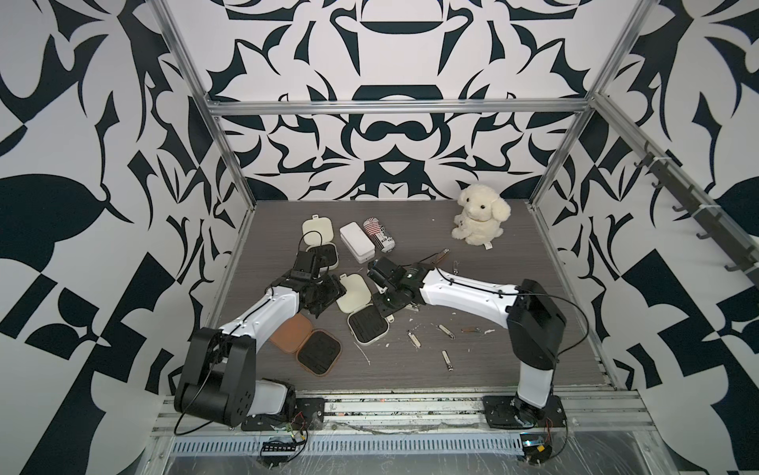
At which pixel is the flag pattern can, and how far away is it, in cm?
(372, 226), 110.3 cm
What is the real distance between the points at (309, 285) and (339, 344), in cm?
26.9
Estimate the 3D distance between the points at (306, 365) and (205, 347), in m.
0.43
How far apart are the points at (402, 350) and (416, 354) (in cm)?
4.1
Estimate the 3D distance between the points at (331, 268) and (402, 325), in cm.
30.4
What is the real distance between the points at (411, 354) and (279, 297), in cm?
45.0
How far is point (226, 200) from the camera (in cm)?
110.2
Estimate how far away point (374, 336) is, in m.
0.87
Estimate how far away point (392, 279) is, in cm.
67.3
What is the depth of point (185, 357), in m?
0.44
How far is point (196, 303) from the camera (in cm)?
93.7
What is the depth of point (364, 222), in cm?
112.9
